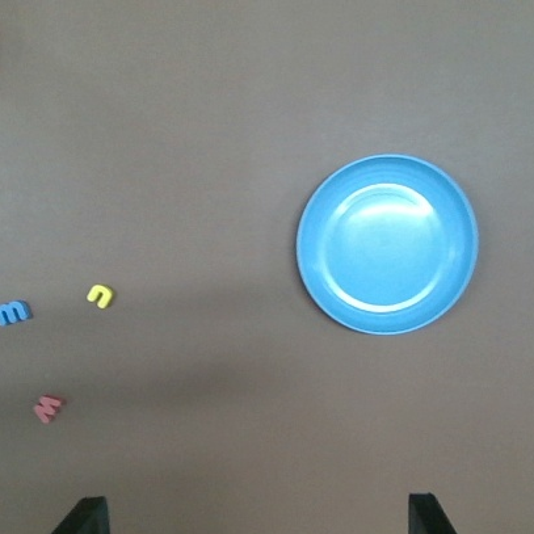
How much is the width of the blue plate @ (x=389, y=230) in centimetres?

19.8

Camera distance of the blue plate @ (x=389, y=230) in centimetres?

57.0

